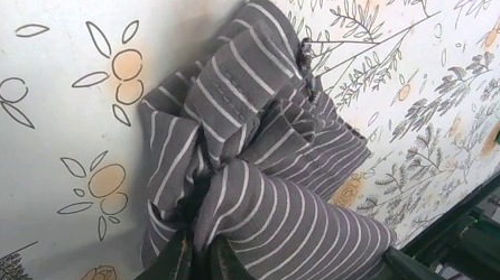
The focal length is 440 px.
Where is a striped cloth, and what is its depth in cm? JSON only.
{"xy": [253, 149], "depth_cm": 14.4}
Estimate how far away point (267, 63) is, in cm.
12.6
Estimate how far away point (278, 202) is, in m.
0.14
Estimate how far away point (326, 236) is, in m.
0.15
